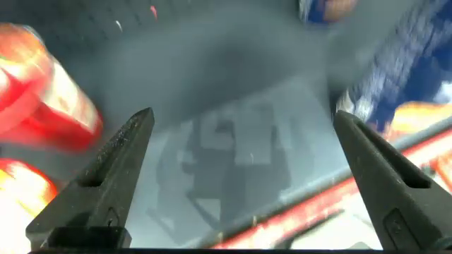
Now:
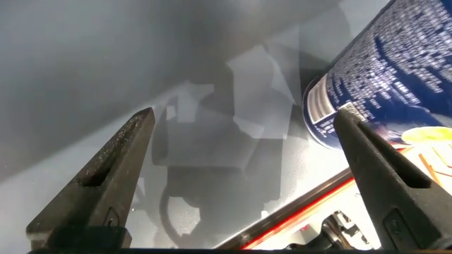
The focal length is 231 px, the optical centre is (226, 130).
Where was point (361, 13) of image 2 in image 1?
hidden
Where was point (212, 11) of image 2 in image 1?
[299, 43]
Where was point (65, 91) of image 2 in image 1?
[201, 86]
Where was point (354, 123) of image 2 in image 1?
on the gripper
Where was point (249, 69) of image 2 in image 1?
[326, 79]
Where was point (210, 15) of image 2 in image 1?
[298, 45]
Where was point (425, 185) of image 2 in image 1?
on the gripper
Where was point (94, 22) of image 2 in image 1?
[221, 46]
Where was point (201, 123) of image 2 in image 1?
[294, 110]
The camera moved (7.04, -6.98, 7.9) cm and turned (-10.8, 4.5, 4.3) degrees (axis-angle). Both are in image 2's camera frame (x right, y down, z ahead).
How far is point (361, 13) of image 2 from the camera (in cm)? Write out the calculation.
Same point in image 1: hidden, so can't triangulate
Estimated depth ~ 18.8 cm
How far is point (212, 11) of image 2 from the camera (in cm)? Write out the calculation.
Same point in image 1: (299, 43)
Lens distortion: small
Without the rotation = (299, 43) rotated by (10.8, -4.5, -4.3) degrees = (277, -14)
Parallax in x = 277 - 212 = 65 px
Pixels from centre = 277 - 226 = 51 px
Depth = (focal length * move right - pixels from centre * move ahead) / parallax = (231 * 7.04 - 51 * 7.9) / 65 = (1626.24 - 402.9) / 65 = 1223.34 / 65 = 18.8 cm
